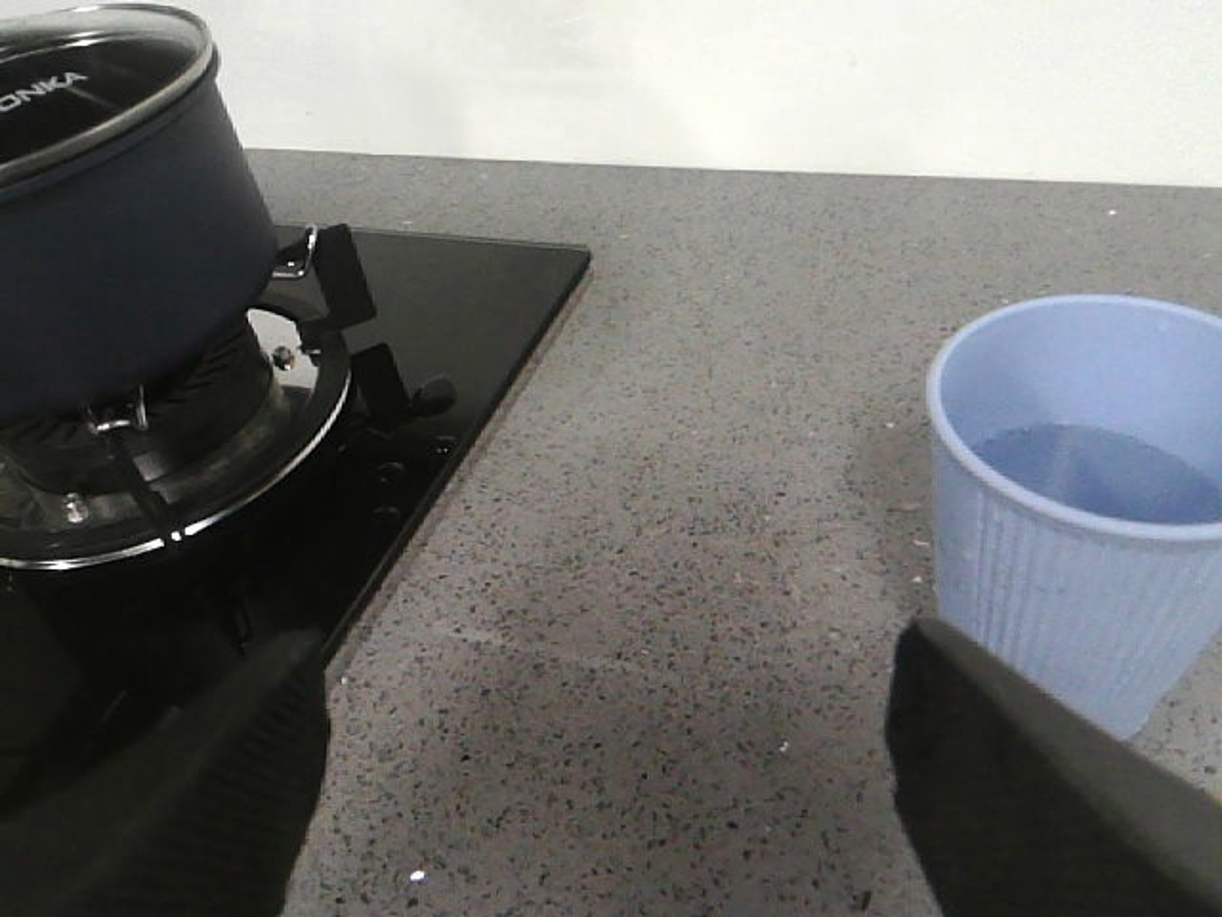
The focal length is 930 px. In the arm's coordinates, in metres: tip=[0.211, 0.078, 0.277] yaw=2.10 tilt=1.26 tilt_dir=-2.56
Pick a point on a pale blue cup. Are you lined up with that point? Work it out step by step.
Pale blue cup: at (1079, 554)
Spot straight below the gripper: below the picture
Error right in the picture ≈ 0.087 m
Error up in the picture ≈ 0.062 m
Picture right, in the arm's axes = (cos(yaw), sin(yaw)) = (cos(2.10), sin(2.10)) = (-0.505, 0.863)
Picture up, in the arm's axes = (-sin(yaw), cos(yaw)) = (-0.863, -0.505)
Move = error right × picture right + error up × picture up = 0.087 × (-0.505, 0.863) + 0.062 × (-0.863, -0.505) = (-0.097, 0.044) m
Target = tip + move = (0.211, 0.078) + (-0.097, 0.044) = (0.114, 0.122) m
Distance to move = √((-0.097)² + 0.044²) = 0.107 m
Lined up (within 0.02 m)? 0.107 ≥ 0.02, so no
